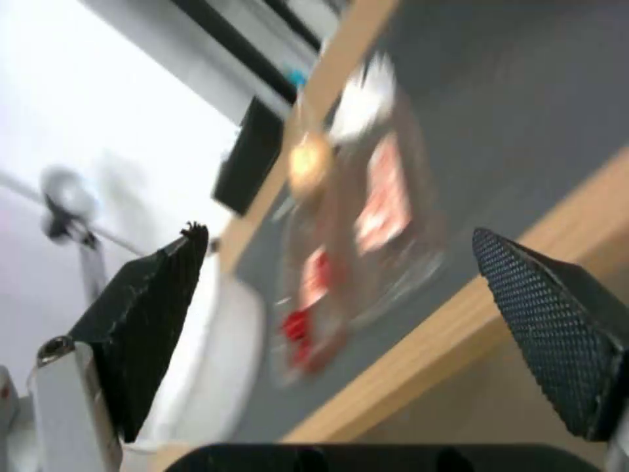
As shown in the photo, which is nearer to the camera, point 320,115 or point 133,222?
point 320,115

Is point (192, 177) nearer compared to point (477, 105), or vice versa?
point (477, 105)

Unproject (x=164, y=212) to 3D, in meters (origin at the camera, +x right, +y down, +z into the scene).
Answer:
(-0.480, -0.056, 1.010)

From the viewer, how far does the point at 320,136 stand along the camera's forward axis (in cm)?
48.6

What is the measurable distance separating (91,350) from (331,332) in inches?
11.13

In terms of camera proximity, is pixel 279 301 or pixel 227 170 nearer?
pixel 279 301

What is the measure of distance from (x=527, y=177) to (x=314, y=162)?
0.291m

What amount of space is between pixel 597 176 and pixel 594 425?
0.529 ft

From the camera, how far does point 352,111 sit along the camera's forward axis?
463 millimetres

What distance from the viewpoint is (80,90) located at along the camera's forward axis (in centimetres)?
80.5

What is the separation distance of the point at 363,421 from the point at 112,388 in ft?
0.809

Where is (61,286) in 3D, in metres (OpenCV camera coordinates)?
(-0.876, 0.133, 1.095)

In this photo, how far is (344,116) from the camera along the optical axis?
482 millimetres

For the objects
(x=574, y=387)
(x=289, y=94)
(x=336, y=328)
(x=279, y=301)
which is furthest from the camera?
(x=289, y=94)

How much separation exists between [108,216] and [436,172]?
105.4 cm

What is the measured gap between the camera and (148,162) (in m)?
0.918

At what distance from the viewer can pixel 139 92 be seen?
0.815 m

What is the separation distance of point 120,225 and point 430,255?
105.7 cm

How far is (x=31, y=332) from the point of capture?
1.004 m

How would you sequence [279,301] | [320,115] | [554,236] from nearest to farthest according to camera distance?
1. [554,236]
2. [279,301]
3. [320,115]

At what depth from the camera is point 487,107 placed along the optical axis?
27.0 centimetres

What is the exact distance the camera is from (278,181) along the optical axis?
28.24 inches

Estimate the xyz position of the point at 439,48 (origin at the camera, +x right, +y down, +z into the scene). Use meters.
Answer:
(0.139, -0.157, 0.356)
